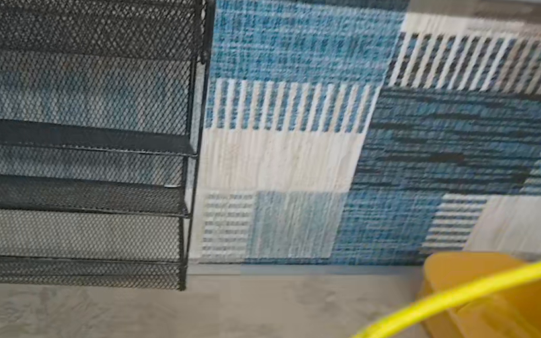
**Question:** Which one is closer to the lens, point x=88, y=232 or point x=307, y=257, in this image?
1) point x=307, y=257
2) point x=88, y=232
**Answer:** 2

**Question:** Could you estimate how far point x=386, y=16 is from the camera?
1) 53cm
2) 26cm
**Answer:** 1

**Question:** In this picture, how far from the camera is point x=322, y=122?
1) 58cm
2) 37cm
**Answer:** 1

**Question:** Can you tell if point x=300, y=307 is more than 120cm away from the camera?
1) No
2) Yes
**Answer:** 1

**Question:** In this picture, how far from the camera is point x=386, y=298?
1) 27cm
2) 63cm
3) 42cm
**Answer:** 2

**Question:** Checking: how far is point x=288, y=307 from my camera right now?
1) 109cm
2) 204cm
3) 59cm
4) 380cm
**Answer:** 3

